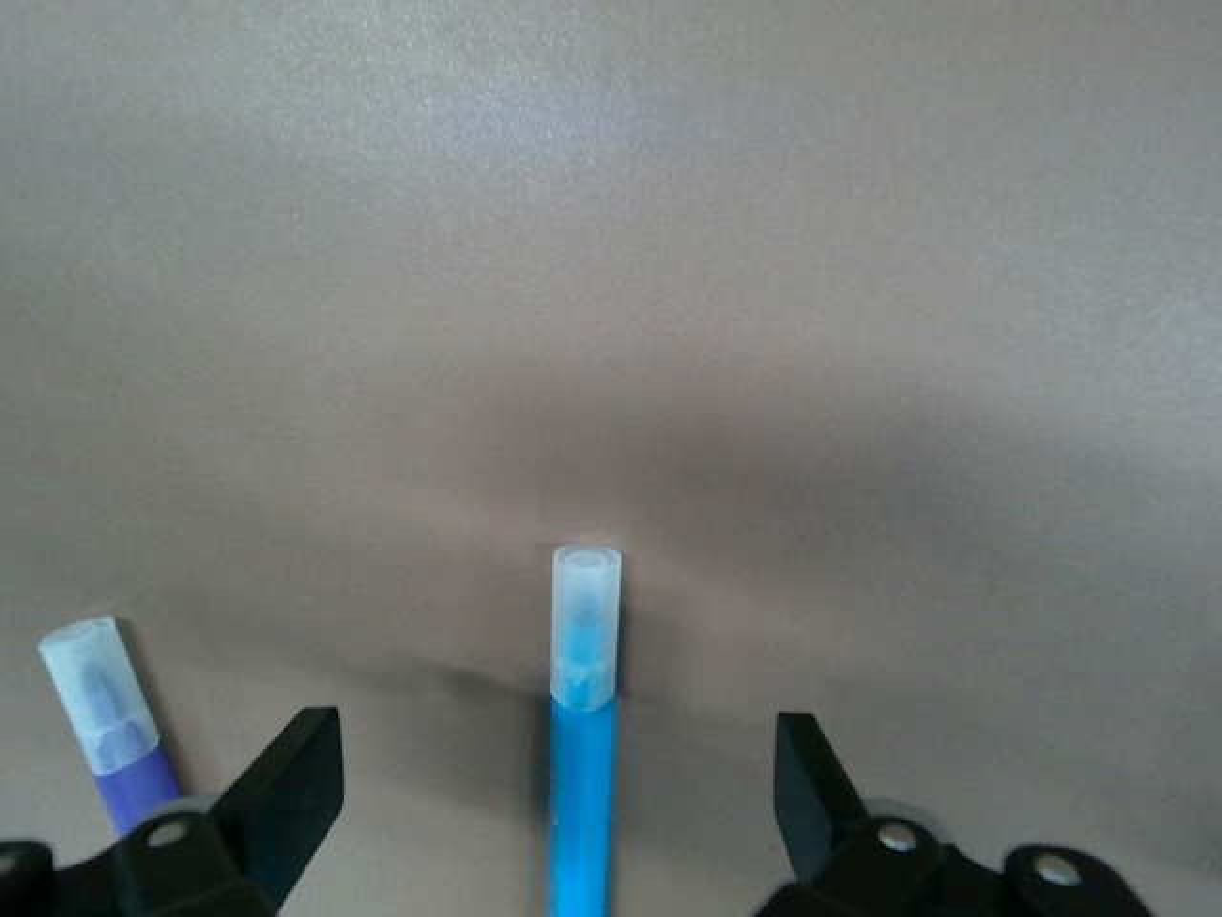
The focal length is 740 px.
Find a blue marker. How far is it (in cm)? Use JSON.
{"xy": [583, 574], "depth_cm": 16.8}
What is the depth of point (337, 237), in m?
0.16
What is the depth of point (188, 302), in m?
0.16
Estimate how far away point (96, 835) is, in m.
0.20
